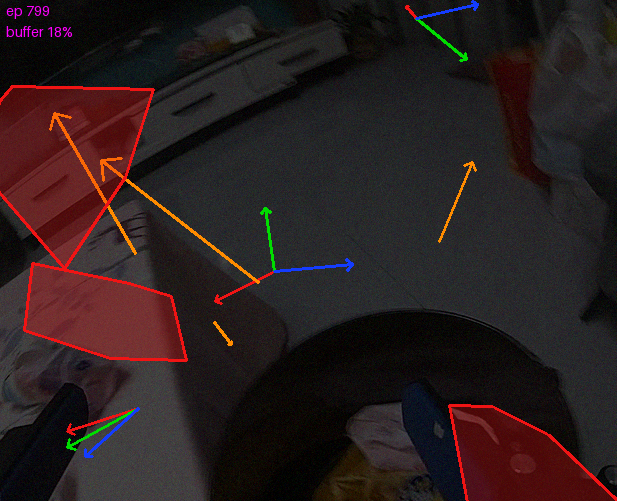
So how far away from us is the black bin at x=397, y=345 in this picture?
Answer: Around 26.1cm.
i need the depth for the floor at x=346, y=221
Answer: Around 104.2cm.
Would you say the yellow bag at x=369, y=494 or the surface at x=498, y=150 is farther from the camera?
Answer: The surface at x=498, y=150.
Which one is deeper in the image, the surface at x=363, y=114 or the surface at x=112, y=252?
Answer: The surface at x=363, y=114.
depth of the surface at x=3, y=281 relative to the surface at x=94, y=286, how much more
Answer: Around 104.4cm.
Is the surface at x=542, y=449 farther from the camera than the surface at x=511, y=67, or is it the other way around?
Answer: The surface at x=511, y=67.
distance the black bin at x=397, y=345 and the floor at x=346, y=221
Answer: Around 79.5cm.
